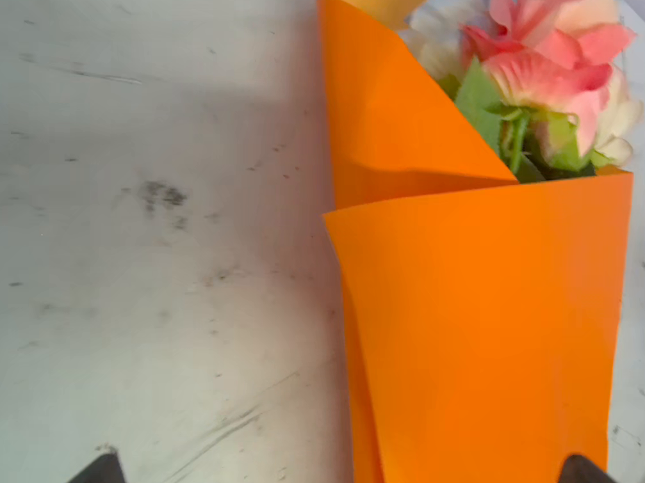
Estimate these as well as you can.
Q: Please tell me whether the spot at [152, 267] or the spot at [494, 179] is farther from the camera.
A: spot at [494, 179]
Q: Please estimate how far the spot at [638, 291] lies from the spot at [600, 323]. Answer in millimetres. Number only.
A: 156
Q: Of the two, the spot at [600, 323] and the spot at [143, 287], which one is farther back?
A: spot at [600, 323]
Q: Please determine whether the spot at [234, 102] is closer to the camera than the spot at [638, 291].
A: yes
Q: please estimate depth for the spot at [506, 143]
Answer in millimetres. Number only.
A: 225
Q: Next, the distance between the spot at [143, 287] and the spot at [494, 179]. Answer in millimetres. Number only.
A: 160
